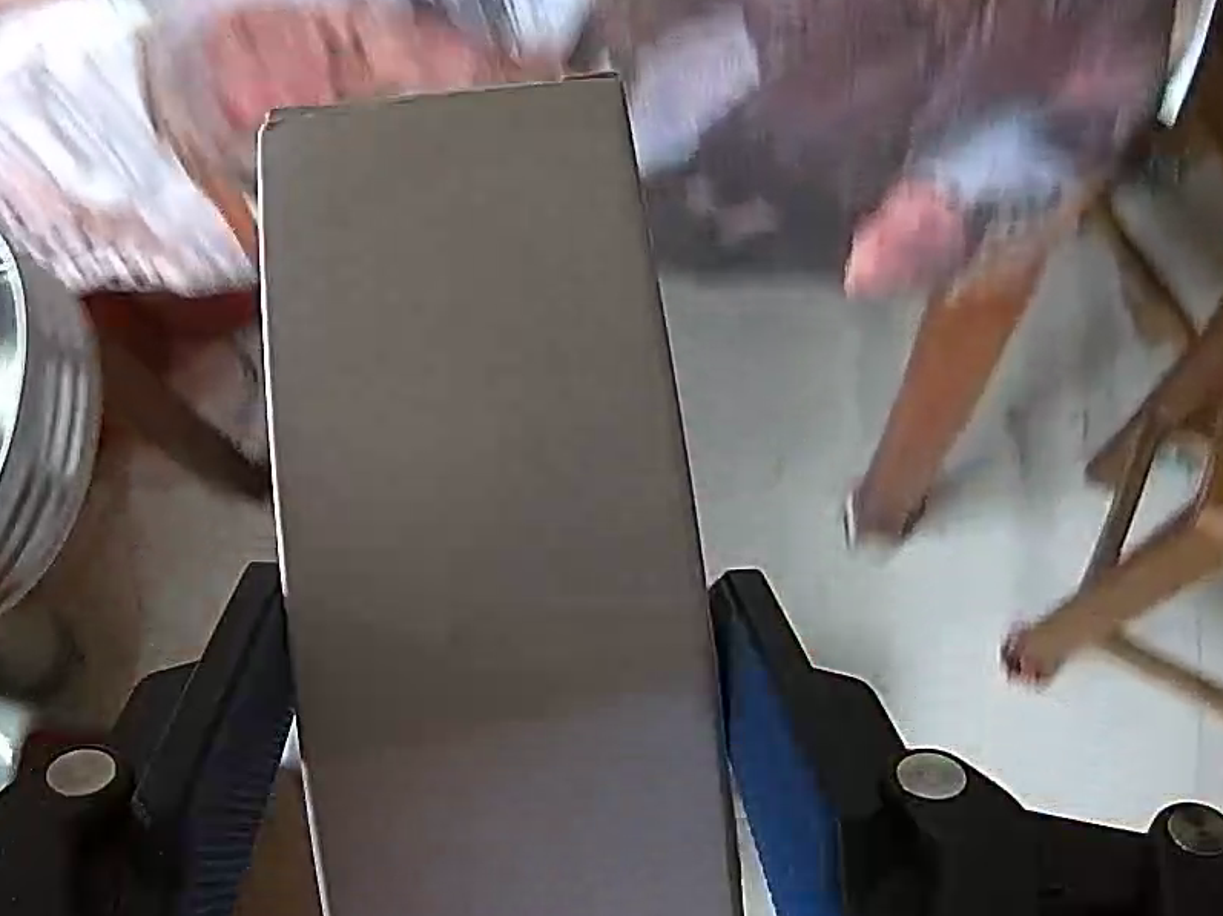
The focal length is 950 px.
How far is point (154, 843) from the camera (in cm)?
6.9
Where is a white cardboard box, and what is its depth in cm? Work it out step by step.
Position in the image: (484, 484)
Opposite edges: (298, 685), (710, 638)
Size in pixels = √((710 - 298)² + (685 - 638)²) = 415 px
Real size ≈ 4.8 cm
Depth = focal length × real size / size in pixels = 950 × 4.8 / 415 = 11.0 cm
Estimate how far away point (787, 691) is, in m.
0.088
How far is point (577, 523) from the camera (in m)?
0.108
